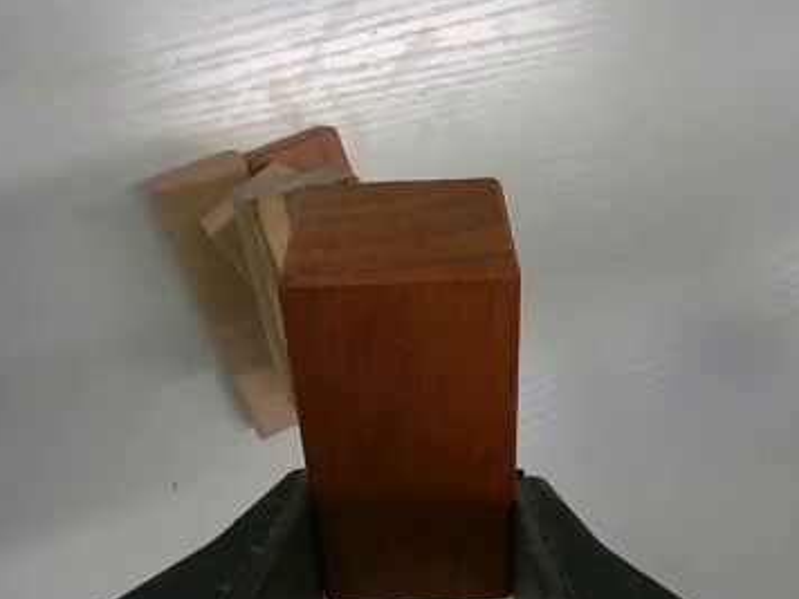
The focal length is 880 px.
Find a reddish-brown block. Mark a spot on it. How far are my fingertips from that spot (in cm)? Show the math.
Where the fingertips would meet: pixel (417, 485), depth: about 14.9 cm
Reddish-brown block: pixel (400, 272), depth: about 11.3 cm
Forward = object depth - fingertip depth = 11.3 - 14.9 = -3.6 cm
Right of the fingertips: about -0.1 cm
Down from the fingertips: about -3.2 cm
Distance = sqrt(forward^2 + right^2 + down^2) = sqrt((-3.6)^2 + (-0.1)^2 + (-3.2)^2) = 4.8 cm
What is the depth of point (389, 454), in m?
0.126
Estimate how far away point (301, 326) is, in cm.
11.4
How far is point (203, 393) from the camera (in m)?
0.295
